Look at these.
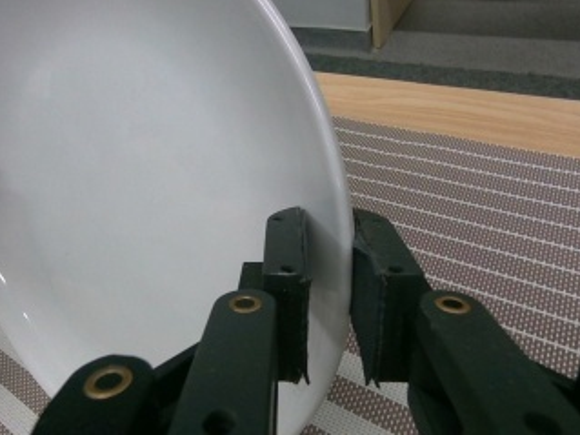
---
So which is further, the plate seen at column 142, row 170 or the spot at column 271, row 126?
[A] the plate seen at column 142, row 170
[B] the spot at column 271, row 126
A

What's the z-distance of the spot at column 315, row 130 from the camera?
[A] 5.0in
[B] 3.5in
B

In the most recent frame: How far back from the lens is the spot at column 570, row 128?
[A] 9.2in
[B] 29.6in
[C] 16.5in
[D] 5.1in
A

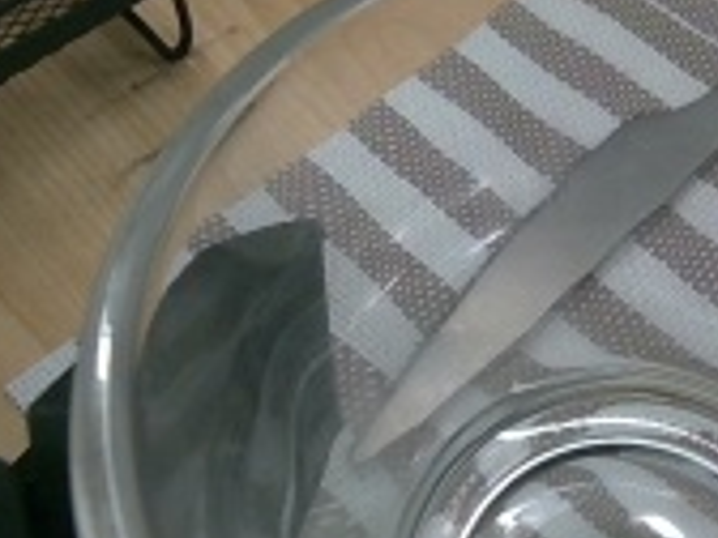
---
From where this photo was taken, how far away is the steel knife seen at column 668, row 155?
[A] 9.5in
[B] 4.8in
B

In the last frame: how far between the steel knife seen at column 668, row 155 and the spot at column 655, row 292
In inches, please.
0.8in.

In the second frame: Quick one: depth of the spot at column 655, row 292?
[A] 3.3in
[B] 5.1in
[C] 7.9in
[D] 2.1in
B

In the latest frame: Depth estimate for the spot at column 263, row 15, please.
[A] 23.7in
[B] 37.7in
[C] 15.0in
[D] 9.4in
D

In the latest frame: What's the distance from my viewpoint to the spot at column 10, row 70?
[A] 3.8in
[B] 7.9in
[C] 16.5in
B

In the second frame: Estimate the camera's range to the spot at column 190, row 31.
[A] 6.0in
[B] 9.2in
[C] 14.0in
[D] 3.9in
B

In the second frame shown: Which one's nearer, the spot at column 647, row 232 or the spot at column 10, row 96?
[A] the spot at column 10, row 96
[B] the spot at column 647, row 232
B

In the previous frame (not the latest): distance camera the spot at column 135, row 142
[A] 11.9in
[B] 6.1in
B

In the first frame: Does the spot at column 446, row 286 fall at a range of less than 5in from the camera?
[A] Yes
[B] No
B

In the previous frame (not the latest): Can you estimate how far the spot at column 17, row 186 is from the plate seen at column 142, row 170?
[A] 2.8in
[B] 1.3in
A

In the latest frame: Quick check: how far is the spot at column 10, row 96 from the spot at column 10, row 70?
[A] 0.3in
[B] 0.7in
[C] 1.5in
C

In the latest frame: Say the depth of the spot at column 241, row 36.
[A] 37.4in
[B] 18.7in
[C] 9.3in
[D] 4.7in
C

